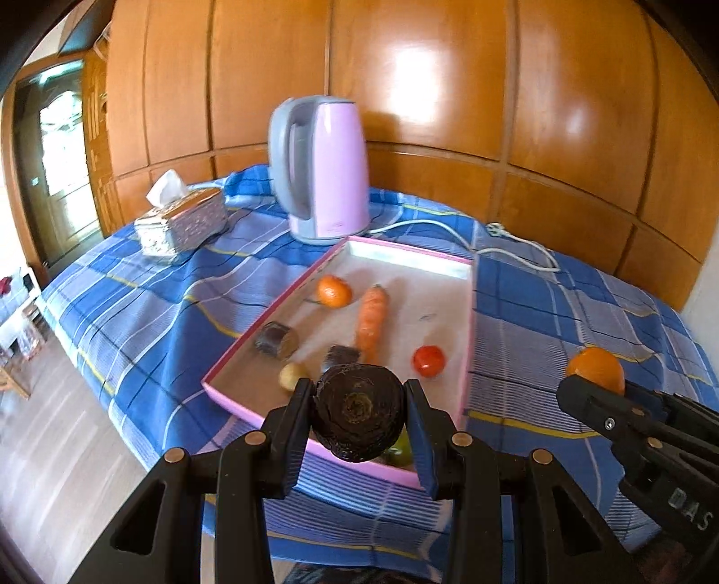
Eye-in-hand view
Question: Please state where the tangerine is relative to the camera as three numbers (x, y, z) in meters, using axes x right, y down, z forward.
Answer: [-0.024, -0.023, 0.287]

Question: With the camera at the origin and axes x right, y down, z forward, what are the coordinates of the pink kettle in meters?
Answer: [-0.051, -0.206, 0.363]

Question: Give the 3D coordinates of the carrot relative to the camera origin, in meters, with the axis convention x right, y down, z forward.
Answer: [0.014, 0.004, 0.260]

